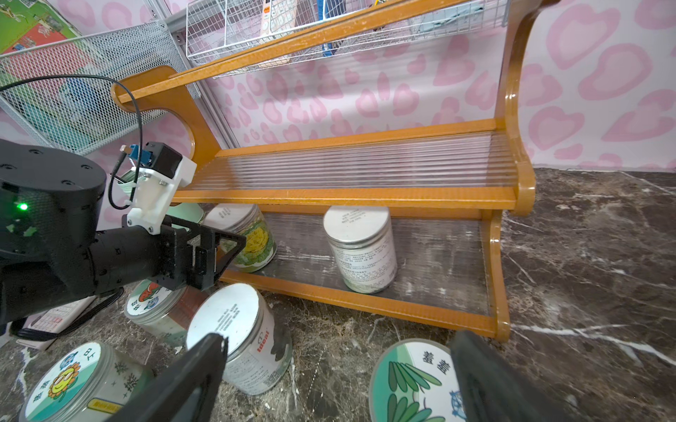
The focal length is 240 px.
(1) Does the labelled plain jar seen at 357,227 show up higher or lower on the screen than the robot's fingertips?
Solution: Higher
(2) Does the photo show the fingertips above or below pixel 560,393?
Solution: Above
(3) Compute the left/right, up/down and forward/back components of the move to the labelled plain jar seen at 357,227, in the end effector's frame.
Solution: 2.5cm to the right / 5.5cm down / 18.4cm forward
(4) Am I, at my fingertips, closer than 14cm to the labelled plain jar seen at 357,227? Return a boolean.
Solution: False
